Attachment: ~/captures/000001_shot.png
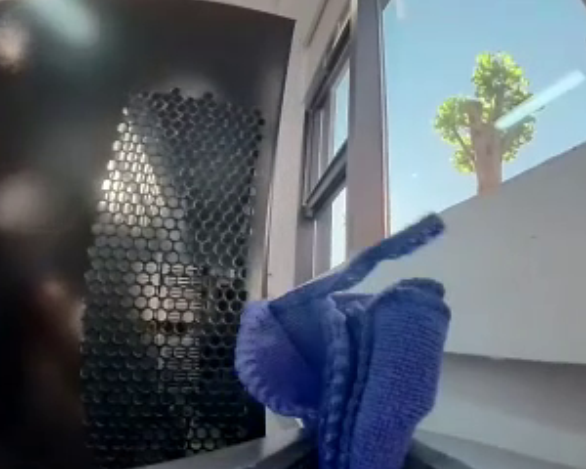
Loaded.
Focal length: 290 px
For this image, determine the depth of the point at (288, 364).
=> 9.9 cm
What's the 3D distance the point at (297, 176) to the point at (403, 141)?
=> 117.6 cm
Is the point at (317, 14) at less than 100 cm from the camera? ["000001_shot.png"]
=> no
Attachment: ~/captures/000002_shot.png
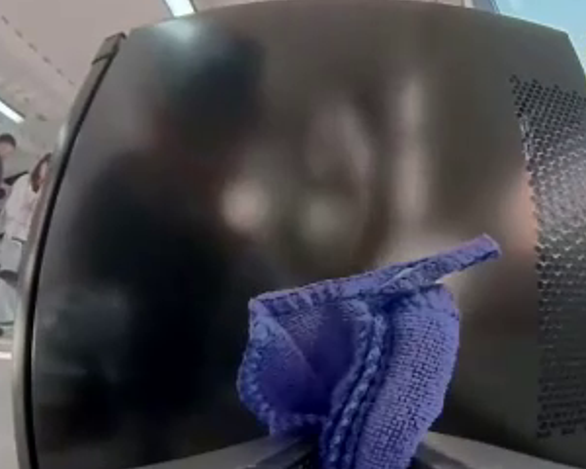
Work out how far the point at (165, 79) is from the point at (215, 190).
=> 10.1 cm
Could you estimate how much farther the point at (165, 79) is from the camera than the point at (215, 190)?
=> 3.3 cm
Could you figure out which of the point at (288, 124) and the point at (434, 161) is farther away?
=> the point at (288, 124)
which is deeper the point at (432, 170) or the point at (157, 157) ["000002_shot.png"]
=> the point at (157, 157)
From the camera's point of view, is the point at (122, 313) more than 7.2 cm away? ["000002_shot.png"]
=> yes
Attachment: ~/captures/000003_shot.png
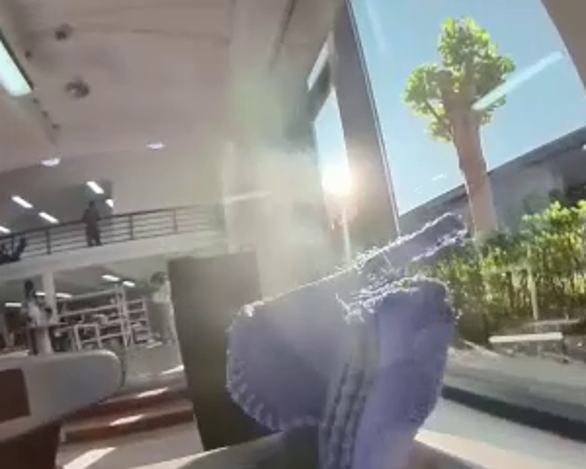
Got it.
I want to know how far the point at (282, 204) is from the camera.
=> 212.3 cm
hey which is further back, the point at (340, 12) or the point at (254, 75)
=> the point at (254, 75)
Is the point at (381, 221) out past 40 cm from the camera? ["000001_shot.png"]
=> yes
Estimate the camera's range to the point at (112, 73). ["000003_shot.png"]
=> 248.3 cm
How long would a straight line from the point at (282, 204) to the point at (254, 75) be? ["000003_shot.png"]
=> 110.8 cm
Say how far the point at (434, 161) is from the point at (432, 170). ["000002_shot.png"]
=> 0.6 cm
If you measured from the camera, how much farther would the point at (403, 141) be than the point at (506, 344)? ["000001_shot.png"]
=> 91.2 cm
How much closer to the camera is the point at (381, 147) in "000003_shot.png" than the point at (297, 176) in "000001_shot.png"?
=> 96.1 cm
